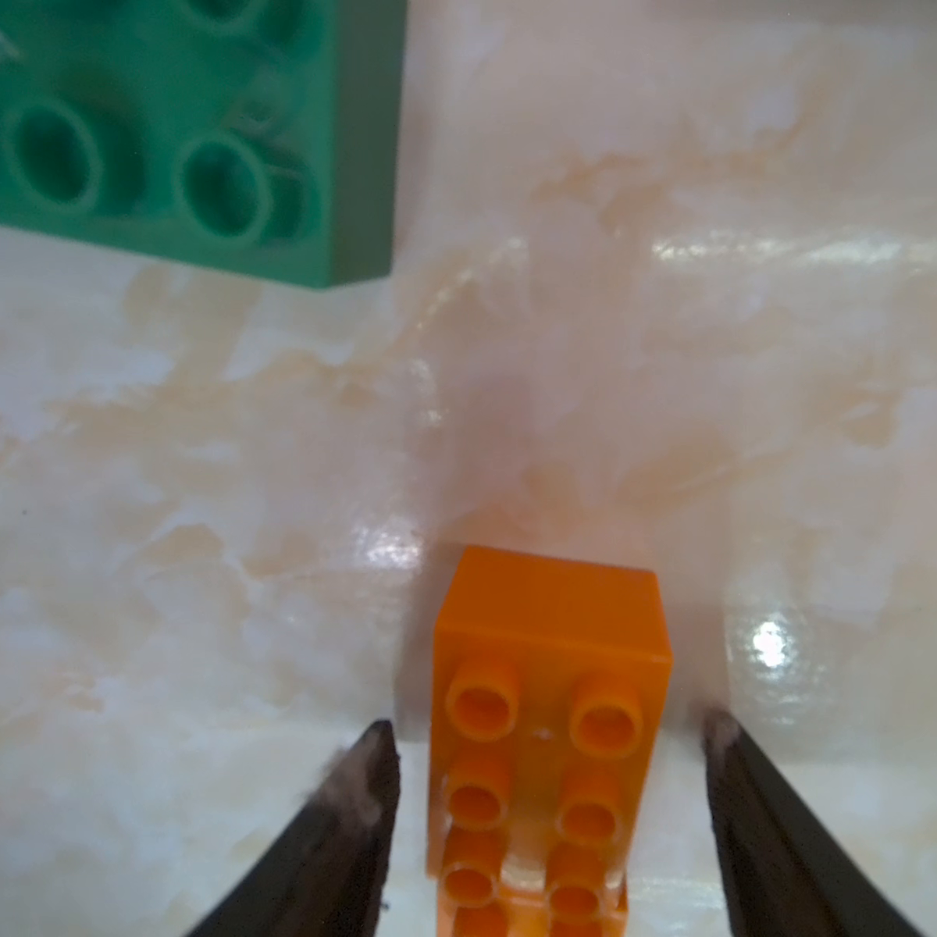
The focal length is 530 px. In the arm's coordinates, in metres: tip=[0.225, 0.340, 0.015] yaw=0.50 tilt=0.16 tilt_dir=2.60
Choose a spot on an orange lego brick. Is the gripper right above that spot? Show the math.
Orange lego brick: pixel (548, 649)
Going straight down, the gripper lands at: (546, 756)
Error right in the picture ≈ 0.002 m
Error up in the picture ≈ 0.035 m
Picture right, in the arm's axes = (cos(yaw), sin(yaw)) = (cos(0.50), sin(0.50)) = (0.878, 0.479)
Picture up, in the arm's axes = (-sin(yaw), cos(yaw)) = (-0.479, 0.878)
Move = error right × picture right + error up × picture up = 0.002 × (0.878, 0.479) + 0.035 × (-0.479, 0.878) = (-0.015, 0.032) m
Goal = tip + move = (0.225, 0.340) + (-0.015, 0.032) = (0.210, 0.372) m
Length of the move = √((-0.015)² + 0.032²) = 0.035 m
Lined up (within 0.02 m)? 0.035 ≥ 0.02, so no
